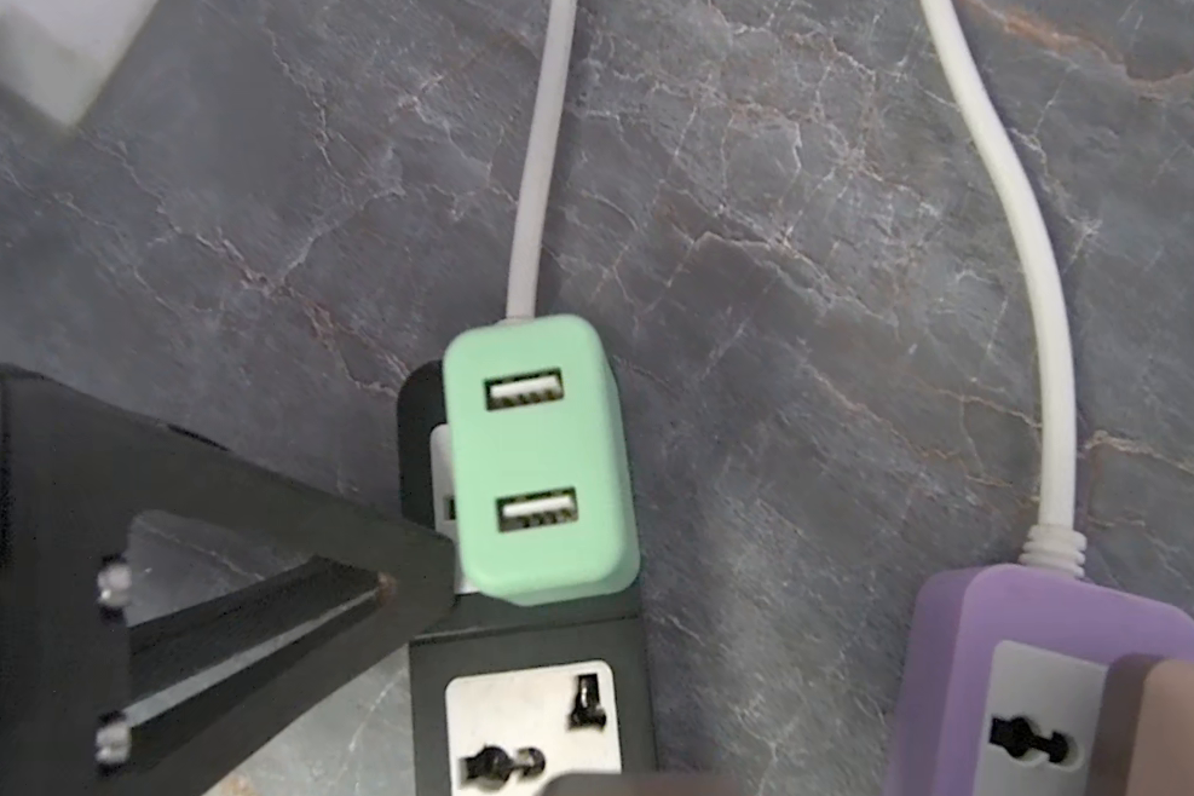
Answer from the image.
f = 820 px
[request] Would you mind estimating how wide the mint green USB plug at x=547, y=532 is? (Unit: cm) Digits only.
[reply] 2.7
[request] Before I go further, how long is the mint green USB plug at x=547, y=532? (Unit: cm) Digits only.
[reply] 4.1
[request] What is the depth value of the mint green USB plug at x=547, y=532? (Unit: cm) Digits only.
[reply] 12.5
